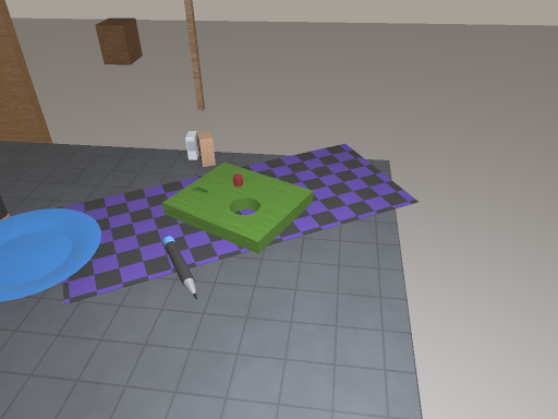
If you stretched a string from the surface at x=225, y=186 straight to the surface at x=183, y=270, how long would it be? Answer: About 220 millimeters.
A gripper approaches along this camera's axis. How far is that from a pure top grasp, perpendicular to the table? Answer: About 55°.
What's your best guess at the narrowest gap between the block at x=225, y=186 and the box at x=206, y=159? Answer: About 41 millimeters.
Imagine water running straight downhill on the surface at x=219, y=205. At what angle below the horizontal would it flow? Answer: About 0°.
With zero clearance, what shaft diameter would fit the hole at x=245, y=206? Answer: About 53 millimeters.
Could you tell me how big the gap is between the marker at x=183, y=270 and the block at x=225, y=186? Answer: About 51 millimeters.
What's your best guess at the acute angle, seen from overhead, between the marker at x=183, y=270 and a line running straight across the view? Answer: About 63°.
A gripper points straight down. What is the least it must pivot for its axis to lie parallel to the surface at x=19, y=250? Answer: About 90°.
